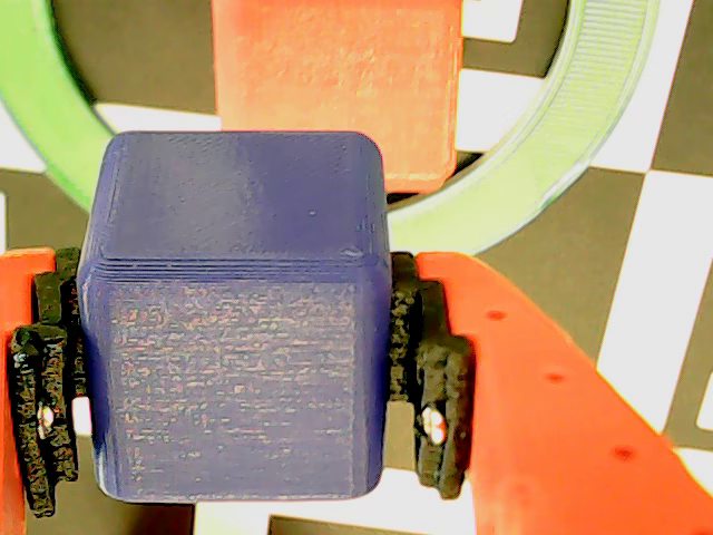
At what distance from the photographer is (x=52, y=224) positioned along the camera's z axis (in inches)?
3.86

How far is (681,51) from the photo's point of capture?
8.6 centimetres

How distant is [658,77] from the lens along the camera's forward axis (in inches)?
3.43

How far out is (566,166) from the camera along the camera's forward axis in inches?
3.62

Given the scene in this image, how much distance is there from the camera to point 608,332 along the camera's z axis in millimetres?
102

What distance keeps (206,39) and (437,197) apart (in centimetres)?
3.5

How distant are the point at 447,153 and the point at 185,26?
35 mm

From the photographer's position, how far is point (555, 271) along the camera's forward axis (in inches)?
3.87

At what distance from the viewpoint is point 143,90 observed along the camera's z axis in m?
0.09

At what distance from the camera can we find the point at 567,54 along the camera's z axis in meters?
0.09

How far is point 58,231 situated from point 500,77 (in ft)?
0.20

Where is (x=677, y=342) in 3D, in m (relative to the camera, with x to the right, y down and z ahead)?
(0.042, 0.011, 0.102)

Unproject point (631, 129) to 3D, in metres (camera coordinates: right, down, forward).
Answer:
(0.031, -0.017, 0.090)

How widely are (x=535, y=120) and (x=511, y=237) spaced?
0.052 ft

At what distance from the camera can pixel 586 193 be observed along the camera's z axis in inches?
3.68

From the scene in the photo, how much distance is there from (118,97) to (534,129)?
52 millimetres

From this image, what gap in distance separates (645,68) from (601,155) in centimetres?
1.2

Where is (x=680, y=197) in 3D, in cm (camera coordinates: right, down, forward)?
(3.9, -0.9, 9.4)
